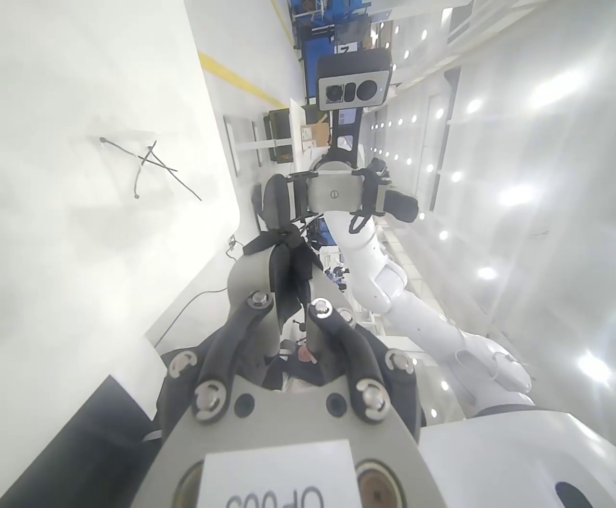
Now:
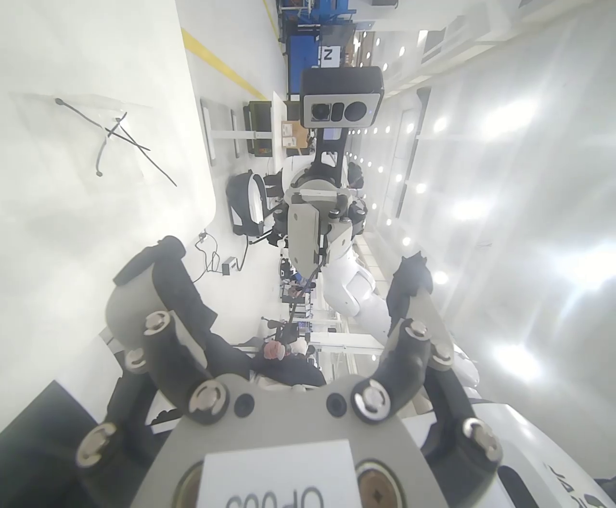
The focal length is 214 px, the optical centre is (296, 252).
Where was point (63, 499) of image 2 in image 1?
[124, 482]
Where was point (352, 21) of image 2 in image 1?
[368, 14]
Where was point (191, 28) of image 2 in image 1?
[212, 52]
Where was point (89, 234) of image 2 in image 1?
[132, 249]
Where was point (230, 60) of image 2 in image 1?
[248, 75]
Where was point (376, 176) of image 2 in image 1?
[404, 169]
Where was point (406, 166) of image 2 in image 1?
[437, 154]
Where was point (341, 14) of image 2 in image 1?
[356, 9]
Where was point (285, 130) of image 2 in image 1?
[304, 134]
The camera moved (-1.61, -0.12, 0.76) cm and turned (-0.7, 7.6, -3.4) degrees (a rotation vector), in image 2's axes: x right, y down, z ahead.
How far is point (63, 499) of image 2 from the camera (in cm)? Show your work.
Same point in image 1: (124, 482)
Lens distortion: small
Without the rotation = (124, 482) rotated by (0.7, -7.6, 3.4) degrees = (59, 494)
Shift in y = 494 - 499 = -5 px, too small to triangulate
Estimated depth ≈ 41.7 cm
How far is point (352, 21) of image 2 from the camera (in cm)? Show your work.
Same point in image 1: (368, 14)
Lens distortion: small
Without the rotation = (368, 14) rotated by (0.7, -7.6, 3.4) degrees = (352, 21)
Shift in x = 352 - 352 = 0 px, too small to triangulate
Estimated depth ≈ 414.1 cm
